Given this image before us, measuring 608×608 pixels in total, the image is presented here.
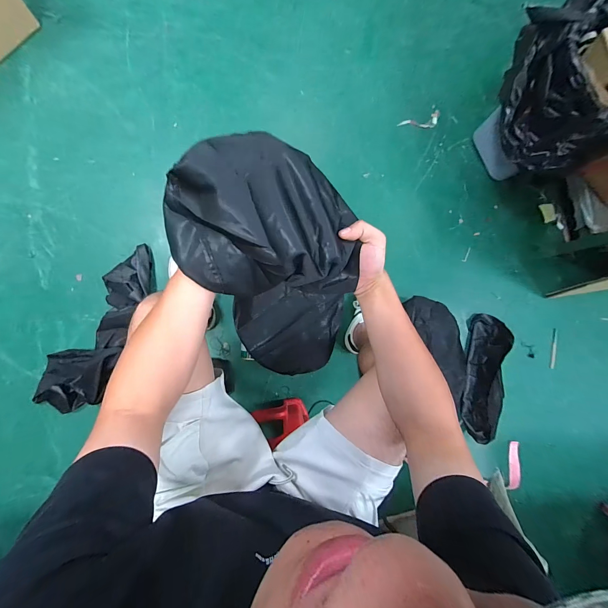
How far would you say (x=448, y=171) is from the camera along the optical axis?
110.6cm

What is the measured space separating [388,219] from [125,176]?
0.90 meters

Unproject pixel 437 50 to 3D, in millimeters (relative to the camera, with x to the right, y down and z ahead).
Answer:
(544, -1030, 1186)

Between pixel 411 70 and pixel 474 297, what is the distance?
88.1 centimetres

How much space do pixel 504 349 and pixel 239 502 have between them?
3.269 ft

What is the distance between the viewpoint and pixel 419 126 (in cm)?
110.0

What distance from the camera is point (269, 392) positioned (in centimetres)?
96.3

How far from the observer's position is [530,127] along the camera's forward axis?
0.90 meters

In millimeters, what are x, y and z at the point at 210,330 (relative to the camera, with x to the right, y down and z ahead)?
(-303, 86, 944)

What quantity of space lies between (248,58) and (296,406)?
120.2 centimetres

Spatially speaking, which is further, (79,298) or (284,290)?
(79,298)

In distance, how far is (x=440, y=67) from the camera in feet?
3.87

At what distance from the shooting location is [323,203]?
372 mm

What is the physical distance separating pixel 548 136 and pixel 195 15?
1213 mm

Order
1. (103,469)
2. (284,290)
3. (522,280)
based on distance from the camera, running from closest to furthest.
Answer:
1. (103,469)
2. (284,290)
3. (522,280)

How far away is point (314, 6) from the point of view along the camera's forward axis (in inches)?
43.00

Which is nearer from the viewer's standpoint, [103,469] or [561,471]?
[103,469]

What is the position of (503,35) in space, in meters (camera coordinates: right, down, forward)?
(0.828, -1.116, 1.211)

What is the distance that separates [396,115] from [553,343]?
1030 mm

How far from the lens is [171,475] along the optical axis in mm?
447

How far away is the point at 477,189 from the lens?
1.10m

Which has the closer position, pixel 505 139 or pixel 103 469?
pixel 103 469

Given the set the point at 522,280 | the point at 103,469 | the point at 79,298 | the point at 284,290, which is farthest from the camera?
the point at 522,280
